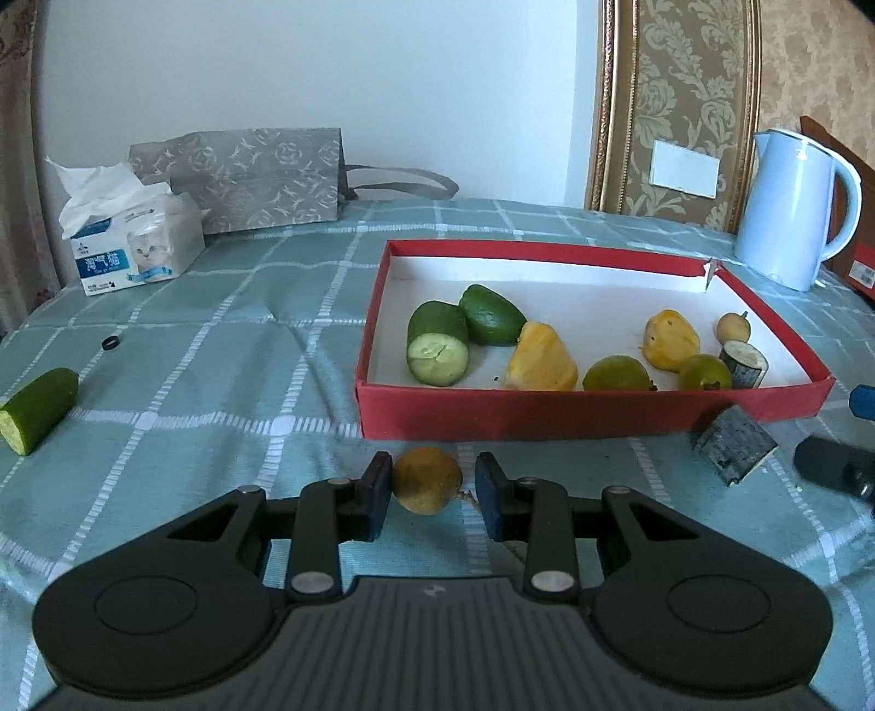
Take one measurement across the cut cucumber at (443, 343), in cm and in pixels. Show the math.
Physical size ≈ 3.1 cm
Endpoints: (407, 343), (467, 343)
Size in pixels = 467 - 407 = 60 px
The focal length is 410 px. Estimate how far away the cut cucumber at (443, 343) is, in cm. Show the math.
Distance = focal length * physical size / size in pixels = 410 * 3.1 / 60 = 21.2 cm
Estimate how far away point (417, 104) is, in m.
0.647
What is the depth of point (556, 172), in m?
0.731
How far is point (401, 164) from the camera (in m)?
0.711
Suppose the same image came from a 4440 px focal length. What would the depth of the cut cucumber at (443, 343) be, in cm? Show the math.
Distance = focal length * physical size / size in pixels = 4440 * 3.1 / 60 = 229.4 cm
